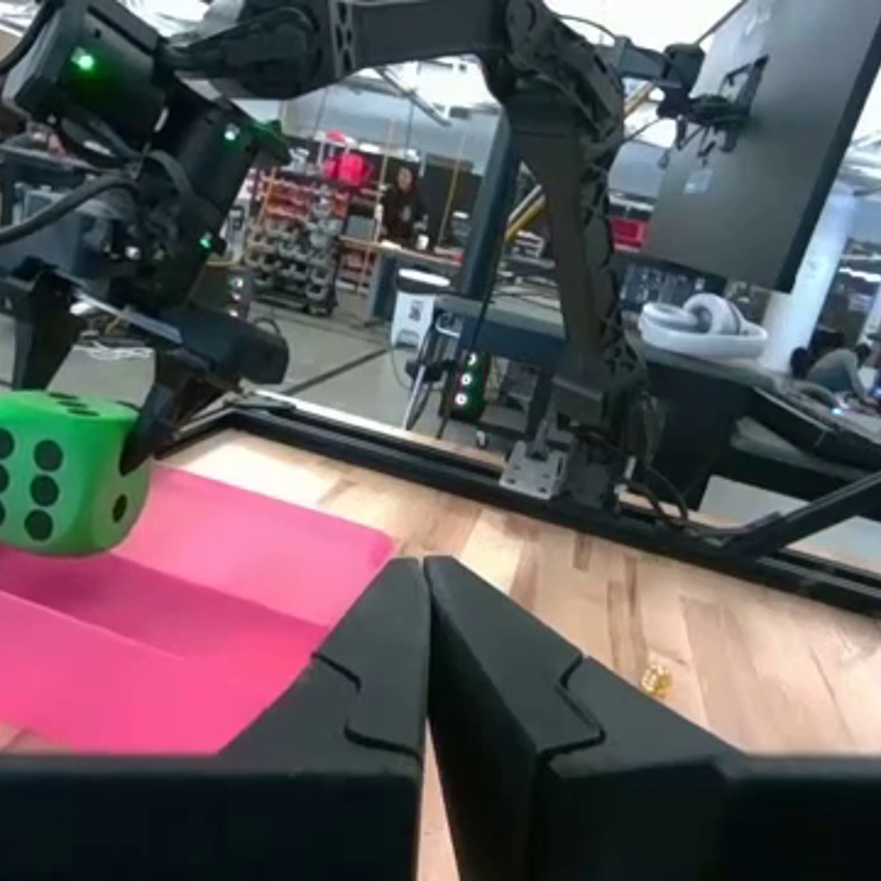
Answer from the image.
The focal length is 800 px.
For the green die near column 55, row 502, what's the left/right correction for the gripper?
It comes to 16.5 centimetres left.
How far does the hand have to reach forward to get level with the green die near column 55, row 502?
28.0 centimetres or so.
Project the fingertip-to-pink bin near column 126, row 649 vector onto the approach axis: how long is it?
17.9 centimetres ahead.
sideways + vertical offset from gripper axis to the pink bin near column 126, row 649
10.3 centimetres left and 13.2 centimetres down should do it.
